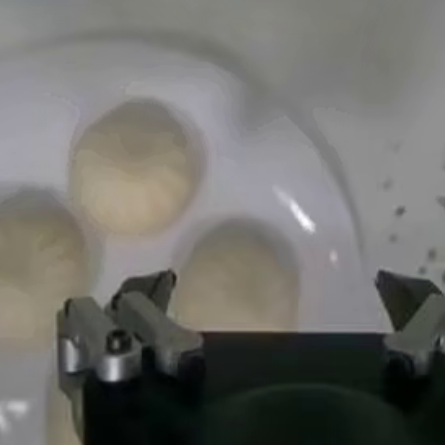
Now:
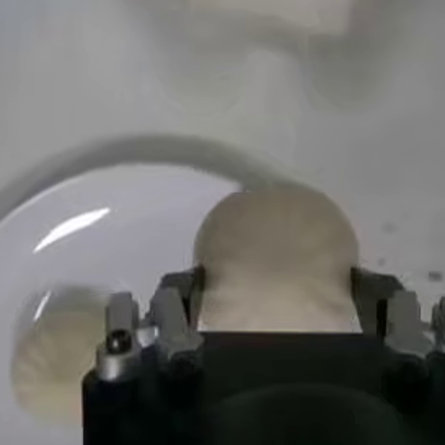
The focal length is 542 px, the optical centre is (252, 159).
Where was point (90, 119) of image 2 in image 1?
[58, 3]
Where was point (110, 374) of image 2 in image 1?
on the gripper
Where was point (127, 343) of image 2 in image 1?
on the gripper
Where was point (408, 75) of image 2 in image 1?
out of view
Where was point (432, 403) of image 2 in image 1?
on the gripper
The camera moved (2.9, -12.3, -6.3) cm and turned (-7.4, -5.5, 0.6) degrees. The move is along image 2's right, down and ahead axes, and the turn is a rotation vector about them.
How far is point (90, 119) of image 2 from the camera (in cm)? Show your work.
In image 1: (58, 3)
Lens distortion: small
Corrected for the turn = (58, 3) rotated by (7.4, 5.5, -0.6) degrees = (106, -68)
Shift in y = -68 - 119 = -187 px
Pixels from centre = -68 - 159 = -227 px
Depth = (focal length * move down - pixels from centre * move ahead) / shift = (542 * (-12.3) - (-227) * (-6.3)) / (-187) = (-6666.6 - 1430.1) / (-187) = -8096.7 / (-187) = 43.3 cm
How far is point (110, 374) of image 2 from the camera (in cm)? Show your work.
In image 1: it moves with the camera, so can't triangulate
Depth ~ 13.9 cm
